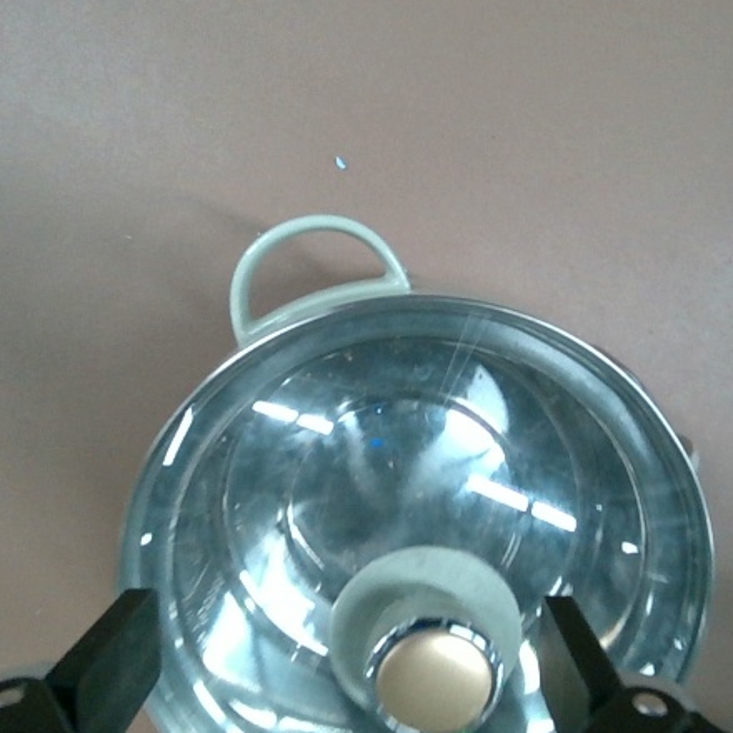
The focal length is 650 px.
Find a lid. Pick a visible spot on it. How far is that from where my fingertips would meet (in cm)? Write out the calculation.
Where the fingertips would meet: at (351, 629), depth: about 16.4 cm
Lid: at (428, 465), depth: about 35.5 cm
Forward = object depth - fingertip depth = 35.5 - 16.4 = 19.1 cm
Right of the fingertips: about 3.1 cm
Down from the fingertips: about -1.8 cm
Straight-line distance = sqrt(forward^2 + right^2 + down^2) = sqrt(19.1^2 + 3.1^2 + (-1.8)^2) = 19.4 cm
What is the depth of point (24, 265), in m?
0.361
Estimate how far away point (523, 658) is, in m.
0.253
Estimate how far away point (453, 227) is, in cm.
37.0
